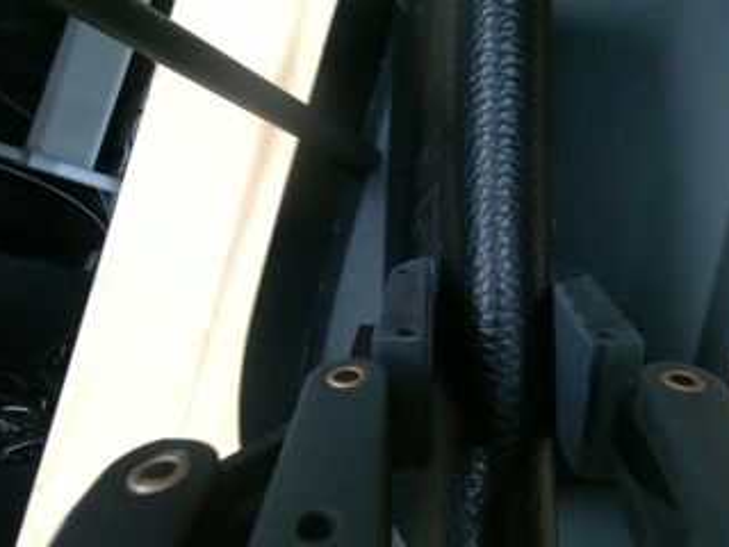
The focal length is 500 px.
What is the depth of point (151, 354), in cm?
27.2
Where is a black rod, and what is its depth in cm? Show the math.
Position in the image: (247, 96)
Endpoints: (210, 89), (228, 57)
Size in pixels = sqrt((228 - 210)**2 + (89 - 57)**2) = 37 px
Physical size ~ 1.1 cm
Depth = focal length * physical size / size in pixels = 500 * 1.1 / 37 = 14.9 cm
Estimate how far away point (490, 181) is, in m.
0.102
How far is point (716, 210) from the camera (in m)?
0.132
